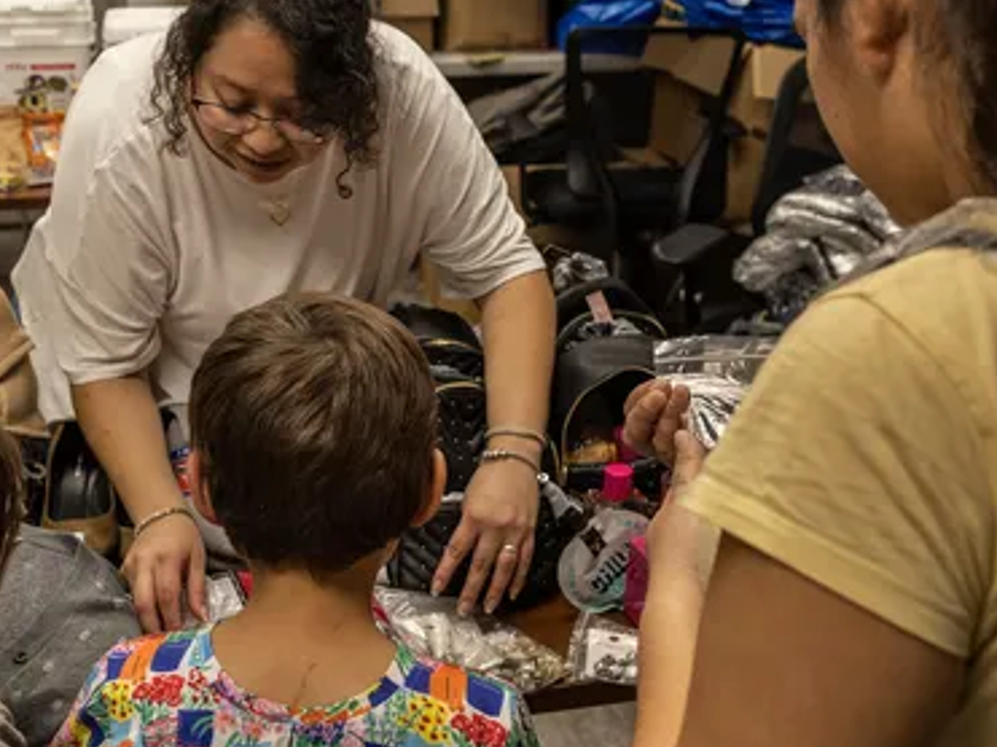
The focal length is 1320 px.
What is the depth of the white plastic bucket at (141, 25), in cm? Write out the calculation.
Opposite edges: (101, 30), (183, 8)
Real size ≈ 20.6 cm
Size in the image = sqrt((183 - 101)^2 + (30 - 8)^2) = 85 px
Depth = focal length * real size / size in the image = 1320 * 20.6 / 85 = 319.9 cm
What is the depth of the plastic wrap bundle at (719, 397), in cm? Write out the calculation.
Opposite edges: (654, 346), (775, 346)
Real size ≈ 17.5 cm
Size in the image = 775 - 654 = 121 px
Depth = focal length * real size / size in the image = 1320 * 17.5 / 121 = 190.9 cm
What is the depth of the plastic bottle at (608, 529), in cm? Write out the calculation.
Opposite edges: (627, 463), (582, 612)
Real size ≈ 18.3 cm
Size in the image = sqrt((627 - 582)^2 + (612 - 463)^2) = 156 px
Depth = focal length * real size / size in the image = 1320 * 18.3 / 156 = 154.8 cm
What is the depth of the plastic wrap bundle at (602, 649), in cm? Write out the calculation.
Opposite edges: (602, 613), (602, 683)
Real size ≈ 7.9 cm
Size in the image = 683 - 613 = 70 px
Depth = focal length * real size / size in the image = 1320 * 7.9 / 70 = 149.0 cm
